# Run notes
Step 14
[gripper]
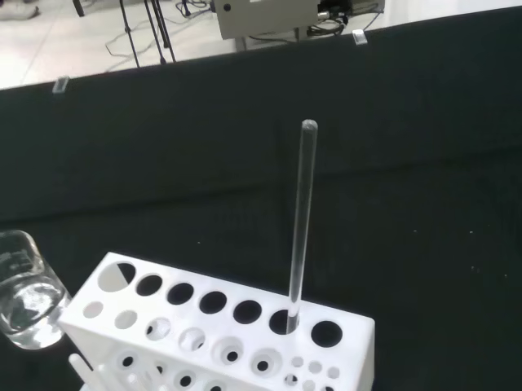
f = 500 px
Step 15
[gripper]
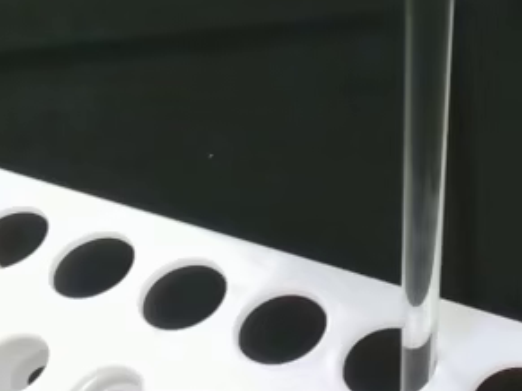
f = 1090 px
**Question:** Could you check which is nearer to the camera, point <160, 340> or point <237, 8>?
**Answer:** Closer: point <160, 340>

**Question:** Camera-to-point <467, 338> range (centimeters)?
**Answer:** 24.4 centimetres from the camera.

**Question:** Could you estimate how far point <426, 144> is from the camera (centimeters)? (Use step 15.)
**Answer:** It's 19.4 centimetres away.

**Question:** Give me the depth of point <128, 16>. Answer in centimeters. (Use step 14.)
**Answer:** About 277.7 centimetres.

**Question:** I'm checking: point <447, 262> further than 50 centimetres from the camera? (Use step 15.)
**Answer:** No.

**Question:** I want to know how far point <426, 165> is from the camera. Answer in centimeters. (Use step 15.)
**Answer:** 19.8 centimetres or so.

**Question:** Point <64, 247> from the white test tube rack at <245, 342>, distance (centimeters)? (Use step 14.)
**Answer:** The distance is about 30.4 centimetres.

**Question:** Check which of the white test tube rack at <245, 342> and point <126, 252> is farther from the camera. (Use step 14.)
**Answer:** point <126, 252>

